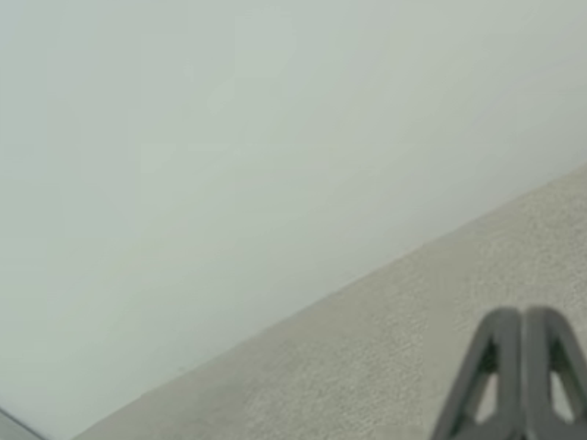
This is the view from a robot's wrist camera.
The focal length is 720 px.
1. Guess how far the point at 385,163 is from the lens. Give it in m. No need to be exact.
About 0.69 metres.
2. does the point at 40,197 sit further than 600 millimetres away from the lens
Yes.
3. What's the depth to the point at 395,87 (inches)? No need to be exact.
About 25 inches.
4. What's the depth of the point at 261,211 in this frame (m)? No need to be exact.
About 0.77 metres.
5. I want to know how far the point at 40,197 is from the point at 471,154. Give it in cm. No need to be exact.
About 46 centimetres.
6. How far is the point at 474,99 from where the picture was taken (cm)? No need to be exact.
About 63 centimetres.
